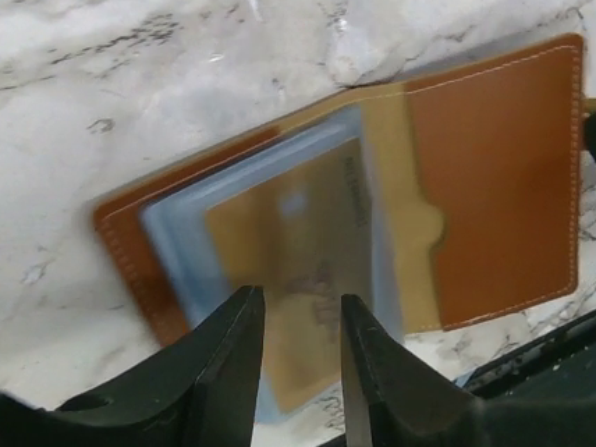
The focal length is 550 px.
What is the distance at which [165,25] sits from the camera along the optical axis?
0.458 feet

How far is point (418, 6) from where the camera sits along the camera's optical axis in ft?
0.561

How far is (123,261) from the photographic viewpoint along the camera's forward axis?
155 mm

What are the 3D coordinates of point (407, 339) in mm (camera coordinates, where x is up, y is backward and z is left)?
(-49, -228, -46)

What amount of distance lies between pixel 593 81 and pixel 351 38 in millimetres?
121

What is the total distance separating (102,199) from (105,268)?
0.067ft

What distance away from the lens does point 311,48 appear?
0.524ft

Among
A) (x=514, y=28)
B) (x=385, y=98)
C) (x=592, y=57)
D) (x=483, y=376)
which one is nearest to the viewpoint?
(x=385, y=98)

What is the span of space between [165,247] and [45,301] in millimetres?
36

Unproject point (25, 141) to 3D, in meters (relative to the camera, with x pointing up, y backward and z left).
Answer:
(0.020, -0.135, 0.066)

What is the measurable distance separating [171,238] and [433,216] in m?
0.086

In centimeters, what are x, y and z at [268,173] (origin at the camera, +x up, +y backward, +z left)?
(1.4, -15.5, 0.8)

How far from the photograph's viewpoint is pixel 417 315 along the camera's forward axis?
20.5cm

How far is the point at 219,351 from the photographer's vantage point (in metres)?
0.098

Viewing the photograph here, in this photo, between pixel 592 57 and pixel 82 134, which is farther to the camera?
pixel 592 57

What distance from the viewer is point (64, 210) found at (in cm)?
14.5

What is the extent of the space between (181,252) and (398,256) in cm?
7.5

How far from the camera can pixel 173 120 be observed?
0.149m

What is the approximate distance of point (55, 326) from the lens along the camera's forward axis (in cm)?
15.6

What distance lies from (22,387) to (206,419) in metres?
0.106

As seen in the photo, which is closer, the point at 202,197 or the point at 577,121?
the point at 202,197

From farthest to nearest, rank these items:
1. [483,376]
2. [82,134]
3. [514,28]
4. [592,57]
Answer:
[483,376] → [592,57] → [514,28] → [82,134]

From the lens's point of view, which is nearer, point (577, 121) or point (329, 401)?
point (577, 121)
